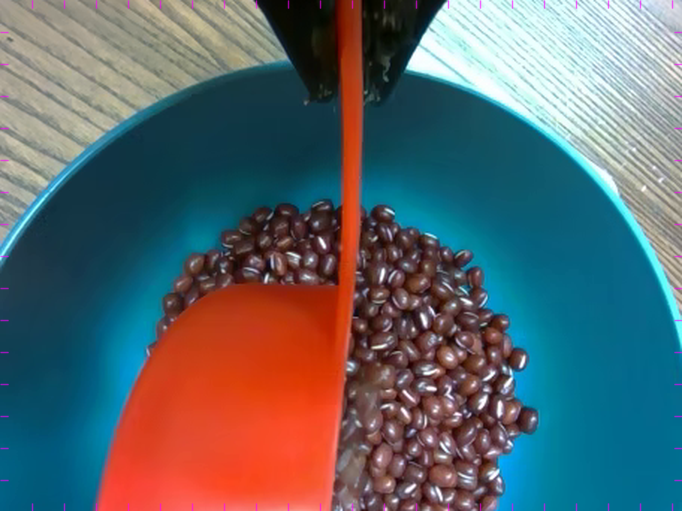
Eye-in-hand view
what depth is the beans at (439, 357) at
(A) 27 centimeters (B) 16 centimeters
B

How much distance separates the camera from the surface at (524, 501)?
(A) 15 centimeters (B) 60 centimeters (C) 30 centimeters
A

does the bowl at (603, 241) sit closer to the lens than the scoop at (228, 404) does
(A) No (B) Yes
A

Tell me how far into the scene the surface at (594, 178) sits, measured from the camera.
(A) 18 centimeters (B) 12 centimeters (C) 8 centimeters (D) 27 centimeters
B

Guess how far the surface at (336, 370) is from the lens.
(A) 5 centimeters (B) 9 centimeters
B

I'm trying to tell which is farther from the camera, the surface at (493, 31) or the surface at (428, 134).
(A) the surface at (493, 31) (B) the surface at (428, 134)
A

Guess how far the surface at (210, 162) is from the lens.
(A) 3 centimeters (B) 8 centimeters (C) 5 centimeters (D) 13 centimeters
D

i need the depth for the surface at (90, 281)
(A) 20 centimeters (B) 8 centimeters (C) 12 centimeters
C

